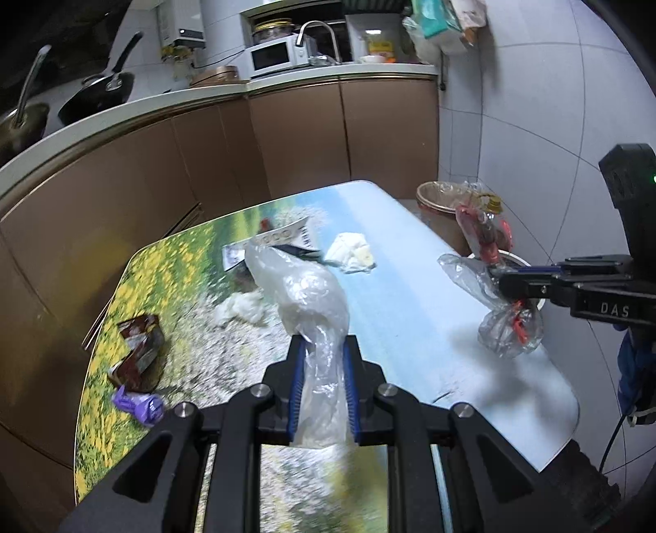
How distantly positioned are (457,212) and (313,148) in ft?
3.701

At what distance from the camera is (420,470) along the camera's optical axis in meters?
0.042

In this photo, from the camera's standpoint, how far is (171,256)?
1.378ft

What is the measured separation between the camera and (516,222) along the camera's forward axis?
658 mm

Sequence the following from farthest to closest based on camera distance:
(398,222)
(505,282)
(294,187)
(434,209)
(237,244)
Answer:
(294,187) → (434,209) → (398,222) → (237,244) → (505,282)

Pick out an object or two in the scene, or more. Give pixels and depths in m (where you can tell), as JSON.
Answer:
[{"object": "table", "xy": [409, 295], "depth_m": 0.276}, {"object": "brown packet", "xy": [139, 349], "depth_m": 0.212}, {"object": "white wad", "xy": [352, 252], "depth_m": 0.332}, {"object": "crumpled clear plastic bag", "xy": [305, 295]}]

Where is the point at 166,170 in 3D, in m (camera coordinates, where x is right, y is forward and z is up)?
(-0.438, 0.552, 0.292)

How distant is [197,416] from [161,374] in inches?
9.33

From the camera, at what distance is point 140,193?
474 millimetres

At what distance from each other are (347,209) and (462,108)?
814 mm

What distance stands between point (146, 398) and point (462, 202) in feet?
3.559

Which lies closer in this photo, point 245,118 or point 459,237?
point 459,237

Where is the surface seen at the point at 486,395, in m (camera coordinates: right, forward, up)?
(0.144, 0.172, -0.106)

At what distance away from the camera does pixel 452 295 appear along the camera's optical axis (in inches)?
10.43

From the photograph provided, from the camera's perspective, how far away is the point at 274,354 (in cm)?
24.3

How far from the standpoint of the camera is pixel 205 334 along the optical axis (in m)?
0.272

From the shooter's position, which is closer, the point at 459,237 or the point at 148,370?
the point at 148,370

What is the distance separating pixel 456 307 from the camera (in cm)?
25.2
